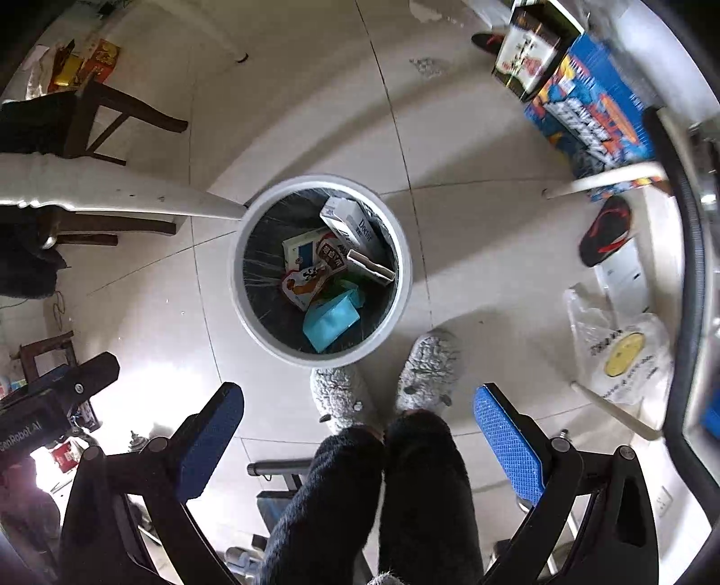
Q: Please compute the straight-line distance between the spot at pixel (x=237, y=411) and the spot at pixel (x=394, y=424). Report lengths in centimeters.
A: About 47.4 cm, straight-line.
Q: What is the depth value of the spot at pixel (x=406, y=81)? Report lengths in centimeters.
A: 50.1 cm, roughly.
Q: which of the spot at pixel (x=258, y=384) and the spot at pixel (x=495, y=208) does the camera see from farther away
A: It would be the spot at pixel (x=258, y=384).
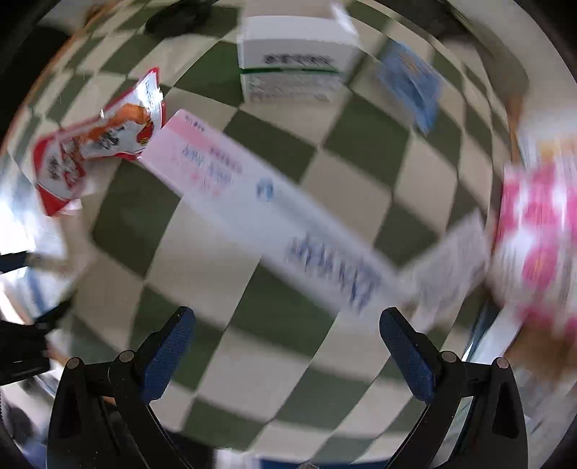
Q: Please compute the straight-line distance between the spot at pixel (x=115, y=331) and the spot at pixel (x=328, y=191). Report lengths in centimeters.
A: About 21.2 cm, straight-line.
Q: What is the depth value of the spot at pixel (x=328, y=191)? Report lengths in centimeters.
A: 16.1 cm, roughly.
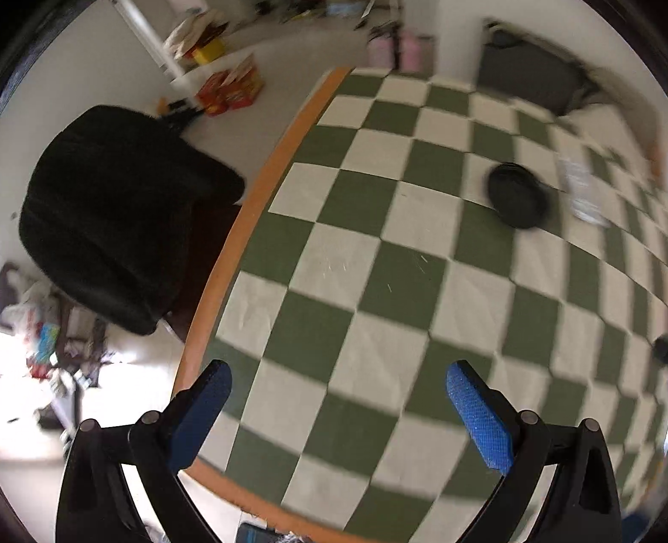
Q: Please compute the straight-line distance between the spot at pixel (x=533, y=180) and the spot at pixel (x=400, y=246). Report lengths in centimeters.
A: About 20.0 cm, straight-line.
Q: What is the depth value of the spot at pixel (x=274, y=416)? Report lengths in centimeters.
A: 21.7 cm, roughly.
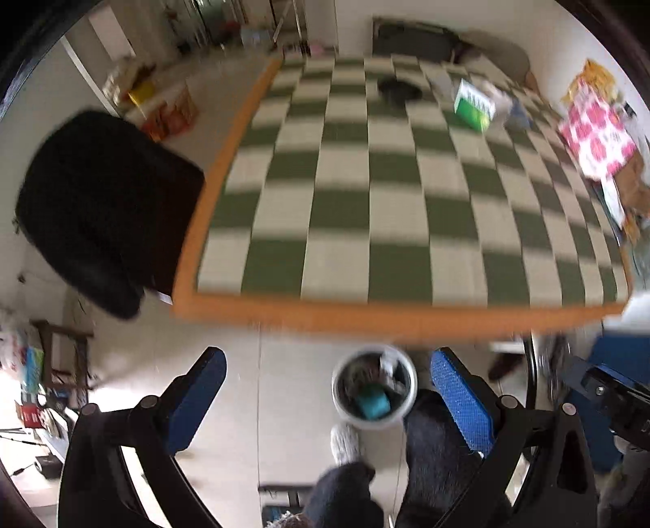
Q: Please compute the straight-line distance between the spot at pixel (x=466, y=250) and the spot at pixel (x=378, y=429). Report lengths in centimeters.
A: About 83.0 cm, straight-line.
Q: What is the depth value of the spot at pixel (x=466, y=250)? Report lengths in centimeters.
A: 27.0 cm, roughly.
